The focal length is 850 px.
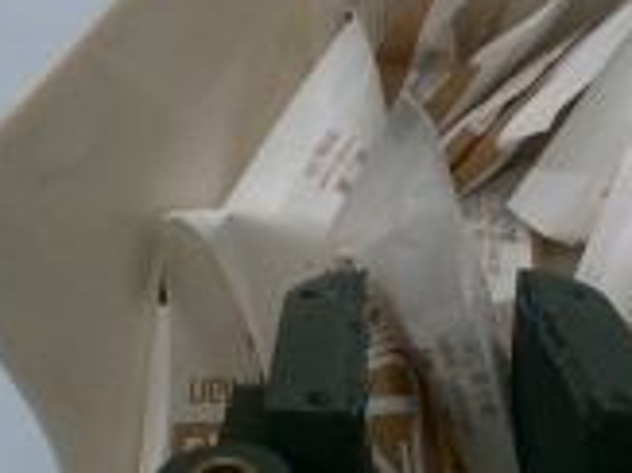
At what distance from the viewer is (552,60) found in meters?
0.149

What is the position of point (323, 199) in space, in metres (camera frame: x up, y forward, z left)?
(0.006, 0.139, -0.002)

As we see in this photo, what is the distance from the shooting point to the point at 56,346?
10.9cm

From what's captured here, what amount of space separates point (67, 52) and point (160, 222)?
29 millimetres

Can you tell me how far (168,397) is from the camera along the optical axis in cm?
12.4

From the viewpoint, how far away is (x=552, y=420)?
79 millimetres

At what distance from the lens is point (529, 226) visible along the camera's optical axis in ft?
0.450

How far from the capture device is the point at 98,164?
11.2 cm

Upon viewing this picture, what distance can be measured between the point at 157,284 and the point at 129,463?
0.026m

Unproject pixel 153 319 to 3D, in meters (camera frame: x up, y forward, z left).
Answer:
(-0.013, 0.126, 0.024)

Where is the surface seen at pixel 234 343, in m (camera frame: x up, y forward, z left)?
(-0.016, 0.129, 0.012)

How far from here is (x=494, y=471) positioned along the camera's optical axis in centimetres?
9.2

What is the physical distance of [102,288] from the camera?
0.116m

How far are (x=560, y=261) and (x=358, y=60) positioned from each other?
0.051 m

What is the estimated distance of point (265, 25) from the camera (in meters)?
0.144
